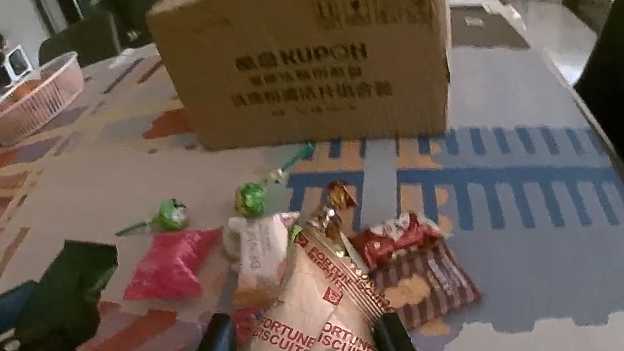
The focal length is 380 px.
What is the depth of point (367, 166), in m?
0.30
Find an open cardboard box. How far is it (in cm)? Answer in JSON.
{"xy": [306, 55], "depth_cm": 26.7}
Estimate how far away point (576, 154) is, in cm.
25.9
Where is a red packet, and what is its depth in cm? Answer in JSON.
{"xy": [395, 240], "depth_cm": 22.3}
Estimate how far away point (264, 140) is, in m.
0.34
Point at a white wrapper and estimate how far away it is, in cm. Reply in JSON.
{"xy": [253, 243], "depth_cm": 23.3}
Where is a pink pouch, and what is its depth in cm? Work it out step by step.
Pixel: (170, 268)
Opposite edges: (172, 233), (172, 302)
Size in pixels = 302 - 233 = 69 px
Real size ≈ 4.6 cm
Distance from the camera = focal length * real size / size in pixels = 380 * 4.6 / 69 = 25.3 cm
